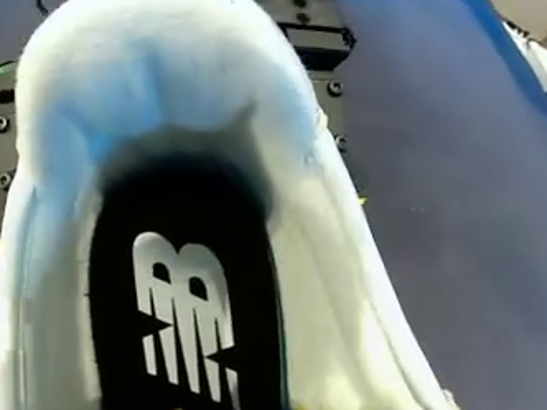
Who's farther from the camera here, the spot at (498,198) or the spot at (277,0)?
The spot at (498,198)

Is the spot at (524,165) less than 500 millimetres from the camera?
Yep

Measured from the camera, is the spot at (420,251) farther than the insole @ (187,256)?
Yep

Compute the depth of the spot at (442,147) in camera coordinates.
Roughly 202 millimetres

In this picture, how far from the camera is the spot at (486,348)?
Roughly 160 millimetres

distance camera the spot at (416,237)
Roughly 173 millimetres

